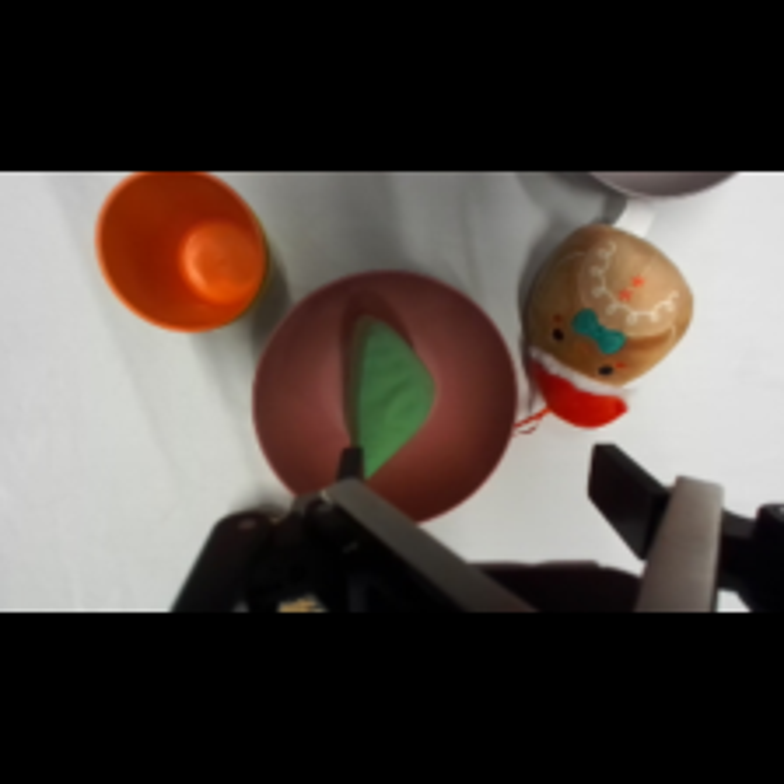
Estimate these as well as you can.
grip width for the flat bright green triangle block at <390, 400> (millimetres): 62
object length the flat bright green triangle block at <390, 400> (millimetres): 97
sensor-to-flat bright green triangle block at <390, 400> distance (millimetres): 312
